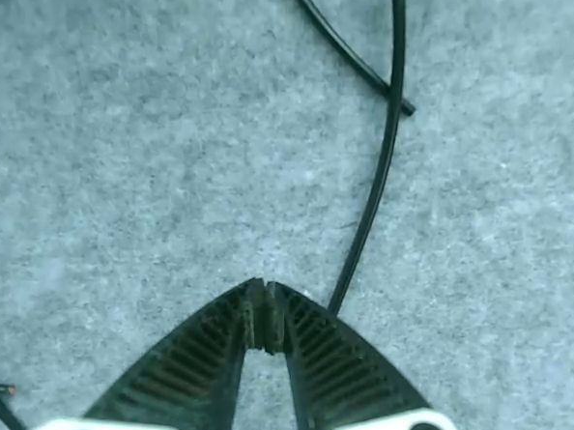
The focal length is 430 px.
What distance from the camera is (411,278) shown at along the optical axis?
0.465 feet

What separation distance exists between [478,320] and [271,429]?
8.1 centimetres

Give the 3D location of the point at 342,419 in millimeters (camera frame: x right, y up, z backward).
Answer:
(10, -37, -79)

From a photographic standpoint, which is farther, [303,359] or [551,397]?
[551,397]

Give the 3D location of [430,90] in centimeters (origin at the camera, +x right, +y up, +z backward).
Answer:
(4.3, 3.8, -13.1)

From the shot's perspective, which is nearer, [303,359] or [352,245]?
[303,359]

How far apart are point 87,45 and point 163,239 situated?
0.064m

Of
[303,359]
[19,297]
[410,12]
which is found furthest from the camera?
[19,297]

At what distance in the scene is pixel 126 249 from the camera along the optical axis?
5.78 inches

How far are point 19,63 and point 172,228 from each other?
0.228ft

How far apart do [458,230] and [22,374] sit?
159 mm

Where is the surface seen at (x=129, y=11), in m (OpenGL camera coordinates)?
(-0.048, 0.062, -0.133)

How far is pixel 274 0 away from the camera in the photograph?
5.10 inches

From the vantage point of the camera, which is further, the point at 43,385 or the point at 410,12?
the point at 43,385

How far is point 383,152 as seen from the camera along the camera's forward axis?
0.129 m

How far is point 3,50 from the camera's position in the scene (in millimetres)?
138

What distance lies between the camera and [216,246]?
0.473 ft

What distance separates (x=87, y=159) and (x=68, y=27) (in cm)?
4.0

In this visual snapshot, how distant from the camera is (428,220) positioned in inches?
5.42

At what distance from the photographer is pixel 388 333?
0.478 feet

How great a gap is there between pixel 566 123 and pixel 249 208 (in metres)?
0.100

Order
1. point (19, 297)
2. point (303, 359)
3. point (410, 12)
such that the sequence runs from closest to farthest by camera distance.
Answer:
point (303, 359), point (410, 12), point (19, 297)

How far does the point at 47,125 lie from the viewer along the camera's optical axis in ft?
0.464
